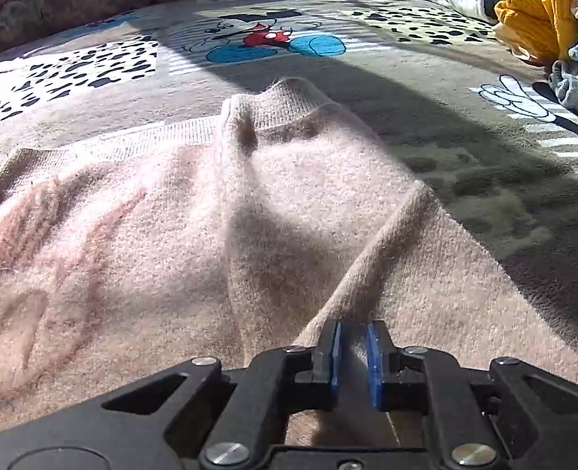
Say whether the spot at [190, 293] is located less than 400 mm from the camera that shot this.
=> yes
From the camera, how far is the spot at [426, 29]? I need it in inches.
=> 23.0 in
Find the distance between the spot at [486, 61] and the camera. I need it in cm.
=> 45.8 cm
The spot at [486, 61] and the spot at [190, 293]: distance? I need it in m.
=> 0.473 m
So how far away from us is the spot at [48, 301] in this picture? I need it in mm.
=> 179 mm
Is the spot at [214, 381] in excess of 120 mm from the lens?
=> no
